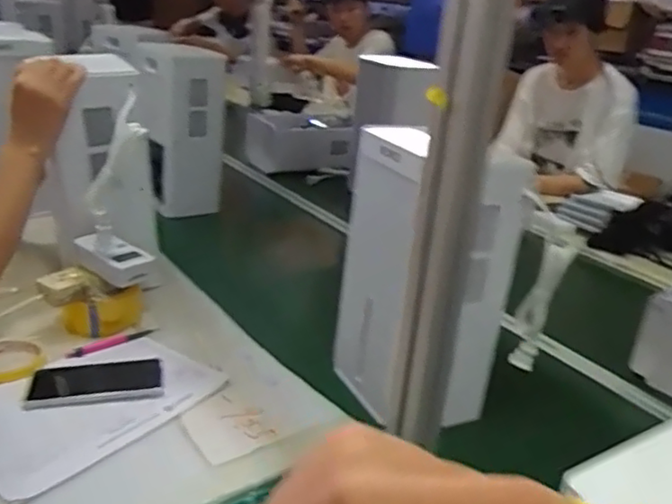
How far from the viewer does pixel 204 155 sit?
5.157 ft

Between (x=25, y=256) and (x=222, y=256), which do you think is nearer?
(x=25, y=256)

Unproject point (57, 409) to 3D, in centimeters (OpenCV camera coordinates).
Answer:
(-33.4, 18.9, 79.2)

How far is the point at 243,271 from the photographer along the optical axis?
154.8 cm

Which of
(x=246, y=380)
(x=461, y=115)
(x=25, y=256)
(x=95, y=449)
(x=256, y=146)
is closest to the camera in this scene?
(x=461, y=115)

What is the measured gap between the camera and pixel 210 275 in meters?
1.535

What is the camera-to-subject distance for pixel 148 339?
3.127ft

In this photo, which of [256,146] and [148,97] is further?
[256,146]

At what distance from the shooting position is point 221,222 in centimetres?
158.7

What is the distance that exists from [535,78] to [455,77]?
1724 mm

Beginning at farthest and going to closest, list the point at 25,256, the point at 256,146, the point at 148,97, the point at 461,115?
the point at 256,146 → the point at 148,97 → the point at 25,256 → the point at 461,115

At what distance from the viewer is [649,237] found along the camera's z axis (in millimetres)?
1508

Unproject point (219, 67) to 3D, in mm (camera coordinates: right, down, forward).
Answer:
(-266, -419, 1492)

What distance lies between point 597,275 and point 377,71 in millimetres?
944

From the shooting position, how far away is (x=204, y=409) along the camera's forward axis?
81.2 centimetres

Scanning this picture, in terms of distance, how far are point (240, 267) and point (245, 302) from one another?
88 millimetres

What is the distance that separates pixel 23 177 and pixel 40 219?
1.803 feet

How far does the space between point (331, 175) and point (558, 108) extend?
776 millimetres

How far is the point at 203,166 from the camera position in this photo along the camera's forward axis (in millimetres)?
1594

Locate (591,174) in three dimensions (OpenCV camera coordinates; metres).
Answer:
(0.752, -0.229, 1.895)

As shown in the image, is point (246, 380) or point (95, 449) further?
point (246, 380)

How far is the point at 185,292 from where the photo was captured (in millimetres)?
1122

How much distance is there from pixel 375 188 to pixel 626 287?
139.7cm
